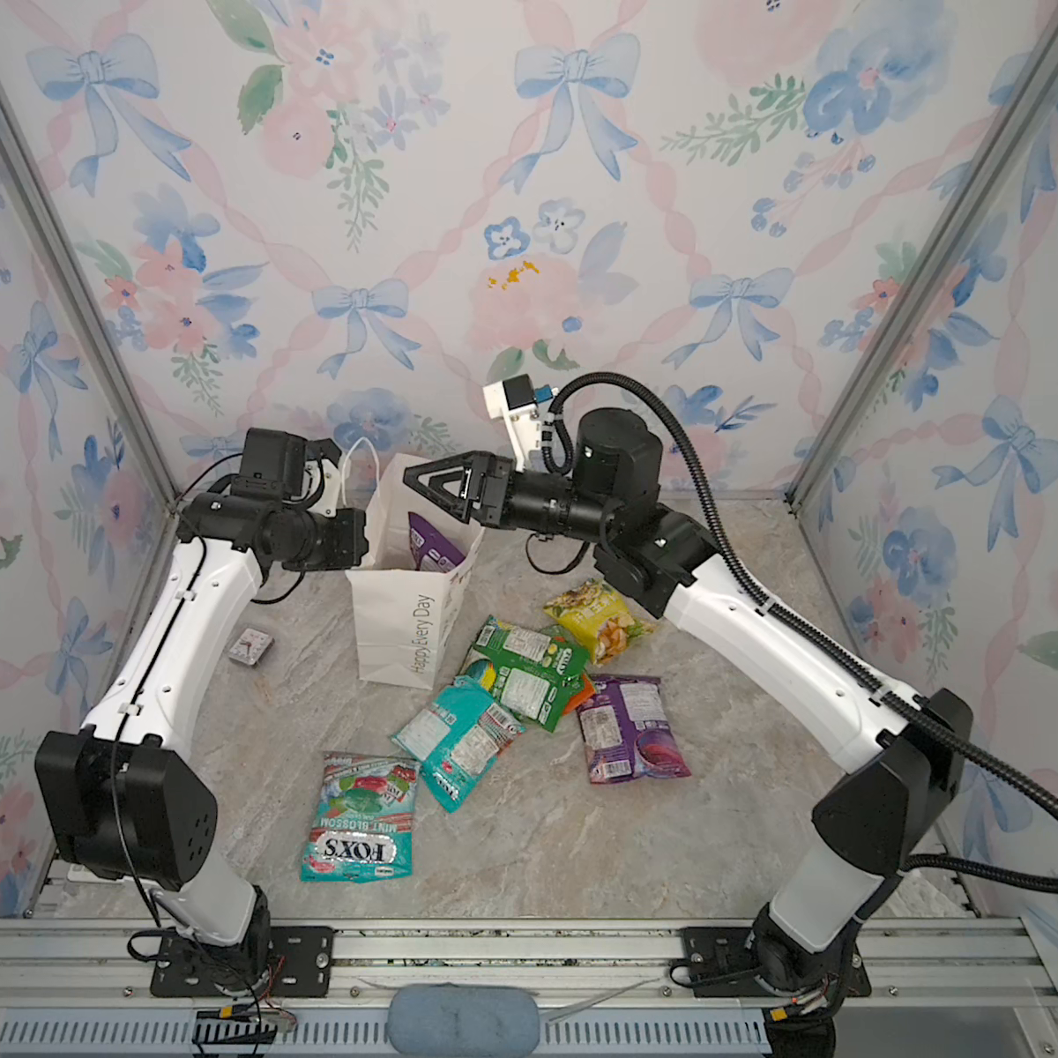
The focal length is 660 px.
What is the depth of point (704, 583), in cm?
52.8
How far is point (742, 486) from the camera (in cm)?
126.8
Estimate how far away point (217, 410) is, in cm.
112.6
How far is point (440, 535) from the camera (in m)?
0.956
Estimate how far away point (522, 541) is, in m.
1.166
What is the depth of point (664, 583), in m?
0.540
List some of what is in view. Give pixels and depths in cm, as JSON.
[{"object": "green red Fox's bag", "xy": [371, 800], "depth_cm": 84.2}, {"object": "small white alarm clock", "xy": [253, 645], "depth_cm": 99.9}, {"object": "green Fox's candy bag", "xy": [535, 672], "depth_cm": 94.5}, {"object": "teal candy bag", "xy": [463, 735], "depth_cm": 89.0}]
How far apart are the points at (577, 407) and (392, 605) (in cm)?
53.3
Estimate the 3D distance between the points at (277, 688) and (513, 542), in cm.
46.8
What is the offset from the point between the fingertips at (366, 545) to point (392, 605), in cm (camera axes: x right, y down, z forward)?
3.4, 7.5, -0.8
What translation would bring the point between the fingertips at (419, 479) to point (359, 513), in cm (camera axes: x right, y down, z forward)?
-6.8, 3.0, 5.6
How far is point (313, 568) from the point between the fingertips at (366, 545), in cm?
10.4
